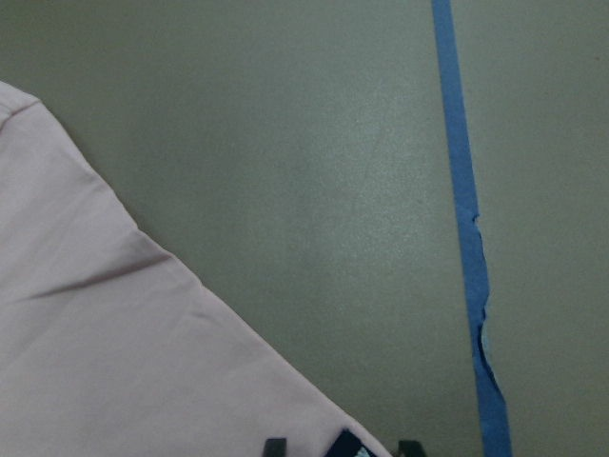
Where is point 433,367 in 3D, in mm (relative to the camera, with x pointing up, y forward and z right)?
(-53, 165, 48)

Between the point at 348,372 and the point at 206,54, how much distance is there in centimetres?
17.0

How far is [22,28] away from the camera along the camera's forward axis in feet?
0.77

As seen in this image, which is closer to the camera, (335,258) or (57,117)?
(335,258)

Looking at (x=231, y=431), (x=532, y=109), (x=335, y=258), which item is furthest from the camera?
(x=532, y=109)

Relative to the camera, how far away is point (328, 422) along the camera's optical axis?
15.8 cm

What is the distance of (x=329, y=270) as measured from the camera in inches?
7.10

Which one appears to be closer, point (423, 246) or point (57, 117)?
point (423, 246)

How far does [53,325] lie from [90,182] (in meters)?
0.06

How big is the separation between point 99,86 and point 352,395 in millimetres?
187

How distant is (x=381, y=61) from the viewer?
224 mm

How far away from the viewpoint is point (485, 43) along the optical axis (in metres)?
0.23

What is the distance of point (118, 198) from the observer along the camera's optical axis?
194mm

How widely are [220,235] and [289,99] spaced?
0.08 m

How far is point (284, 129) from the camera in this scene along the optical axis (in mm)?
208

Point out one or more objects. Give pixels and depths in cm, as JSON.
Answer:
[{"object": "sleeve tag", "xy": [348, 444], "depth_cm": 15.5}]

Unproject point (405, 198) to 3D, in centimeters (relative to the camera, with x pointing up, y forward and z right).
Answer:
(1.3, 19.3, 4.4)

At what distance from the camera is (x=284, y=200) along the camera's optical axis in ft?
0.63
